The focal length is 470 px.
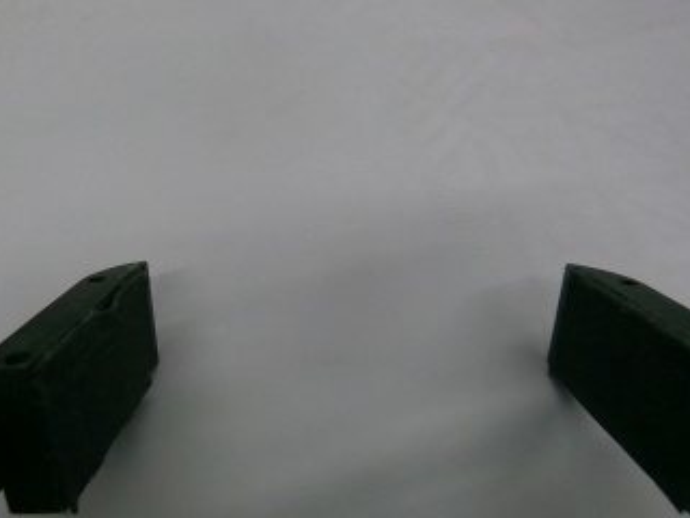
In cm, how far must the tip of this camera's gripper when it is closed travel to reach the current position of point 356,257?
1.0

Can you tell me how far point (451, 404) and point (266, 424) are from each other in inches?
1.60

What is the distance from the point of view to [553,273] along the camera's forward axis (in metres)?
0.12

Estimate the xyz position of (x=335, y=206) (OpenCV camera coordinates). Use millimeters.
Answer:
(-3, -14, 126)

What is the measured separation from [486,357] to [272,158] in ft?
0.25

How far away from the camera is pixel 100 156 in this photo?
130 millimetres

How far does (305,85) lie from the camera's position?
14.6cm

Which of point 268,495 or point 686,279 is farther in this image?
point 686,279

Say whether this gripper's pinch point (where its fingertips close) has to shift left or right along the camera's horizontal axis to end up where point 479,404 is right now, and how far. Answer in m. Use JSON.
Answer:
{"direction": "right", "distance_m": 0.029}

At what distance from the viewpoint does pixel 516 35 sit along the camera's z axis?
161mm

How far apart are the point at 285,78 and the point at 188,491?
0.389ft

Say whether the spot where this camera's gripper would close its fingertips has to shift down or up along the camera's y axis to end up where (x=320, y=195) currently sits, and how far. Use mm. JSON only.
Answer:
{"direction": "up", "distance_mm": 25}

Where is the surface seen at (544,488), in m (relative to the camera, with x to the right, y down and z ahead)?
(0.040, 0.047, 0.098)

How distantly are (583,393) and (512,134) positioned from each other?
8.2 centimetres

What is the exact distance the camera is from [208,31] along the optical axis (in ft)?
0.51

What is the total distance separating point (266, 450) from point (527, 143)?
0.11 meters

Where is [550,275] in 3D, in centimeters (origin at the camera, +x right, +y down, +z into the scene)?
(5.1, 0.4, 12.0)

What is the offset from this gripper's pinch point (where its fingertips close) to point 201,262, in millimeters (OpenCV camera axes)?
(-37, -7, 3)

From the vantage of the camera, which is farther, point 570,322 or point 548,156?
point 548,156

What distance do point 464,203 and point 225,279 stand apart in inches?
2.61

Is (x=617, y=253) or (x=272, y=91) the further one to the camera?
(x=272, y=91)

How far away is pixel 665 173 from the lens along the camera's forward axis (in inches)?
5.38

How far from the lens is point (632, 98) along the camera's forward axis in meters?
0.15

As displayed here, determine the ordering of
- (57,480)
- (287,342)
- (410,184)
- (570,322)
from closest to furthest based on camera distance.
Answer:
(57,480)
(570,322)
(287,342)
(410,184)

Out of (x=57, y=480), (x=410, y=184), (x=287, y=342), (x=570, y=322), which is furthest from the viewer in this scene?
(x=410, y=184)

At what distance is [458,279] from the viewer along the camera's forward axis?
0.388 ft

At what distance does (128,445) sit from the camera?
0.10 m
